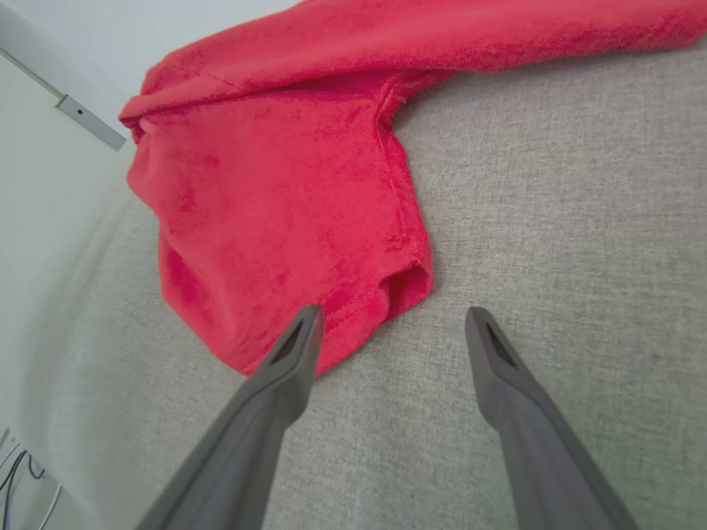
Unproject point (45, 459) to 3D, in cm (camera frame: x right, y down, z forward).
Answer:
(-18.1, 11.5, 22.6)

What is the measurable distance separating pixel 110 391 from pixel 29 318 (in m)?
0.188

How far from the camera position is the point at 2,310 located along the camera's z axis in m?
0.890

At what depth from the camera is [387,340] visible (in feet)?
0.424

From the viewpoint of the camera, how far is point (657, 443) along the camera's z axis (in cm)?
7.7

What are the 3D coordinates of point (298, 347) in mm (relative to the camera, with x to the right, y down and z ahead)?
(-13, 20, 90)

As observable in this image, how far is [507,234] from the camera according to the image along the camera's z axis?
121 millimetres

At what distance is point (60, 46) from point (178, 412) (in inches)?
47.00

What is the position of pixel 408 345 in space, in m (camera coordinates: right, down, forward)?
(0.019, 0.028, 0.124)

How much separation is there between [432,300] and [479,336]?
36 millimetres

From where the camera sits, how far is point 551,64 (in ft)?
0.470

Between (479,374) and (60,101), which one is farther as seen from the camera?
(60,101)

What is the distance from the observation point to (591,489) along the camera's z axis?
0.053m

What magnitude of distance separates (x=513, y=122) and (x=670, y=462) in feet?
0.406

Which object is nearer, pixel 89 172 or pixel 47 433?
pixel 47 433

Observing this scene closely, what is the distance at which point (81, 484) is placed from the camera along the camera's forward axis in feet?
0.643

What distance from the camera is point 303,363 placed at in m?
0.087

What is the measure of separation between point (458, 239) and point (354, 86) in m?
0.090

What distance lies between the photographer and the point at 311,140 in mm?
167

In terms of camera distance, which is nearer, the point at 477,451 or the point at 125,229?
the point at 477,451

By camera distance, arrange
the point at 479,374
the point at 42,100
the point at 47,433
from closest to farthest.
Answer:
the point at 479,374 → the point at 47,433 → the point at 42,100

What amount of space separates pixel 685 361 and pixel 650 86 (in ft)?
0.322

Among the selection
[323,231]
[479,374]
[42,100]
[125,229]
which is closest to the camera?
[479,374]
